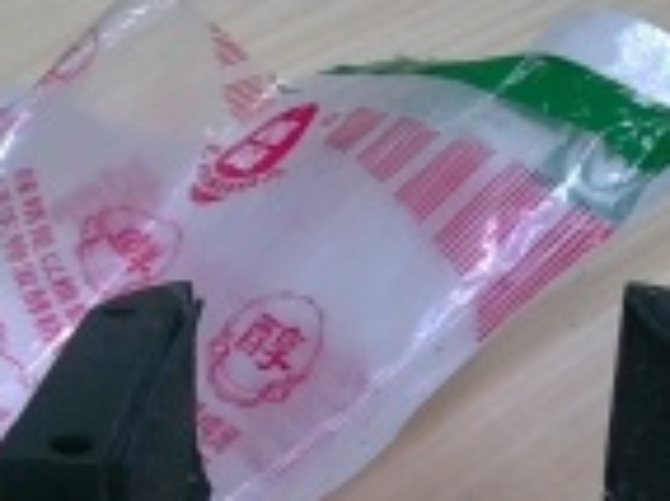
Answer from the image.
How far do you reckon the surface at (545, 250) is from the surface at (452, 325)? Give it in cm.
Around 1.8 centimetres.
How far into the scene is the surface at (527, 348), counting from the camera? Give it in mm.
Around 217 millimetres.
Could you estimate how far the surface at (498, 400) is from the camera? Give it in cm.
Around 20.7 centimetres.
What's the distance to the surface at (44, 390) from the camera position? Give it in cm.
Around 8.5 centimetres.
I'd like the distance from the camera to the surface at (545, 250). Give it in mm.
Around 149 millimetres.
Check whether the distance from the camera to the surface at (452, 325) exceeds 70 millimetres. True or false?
True.
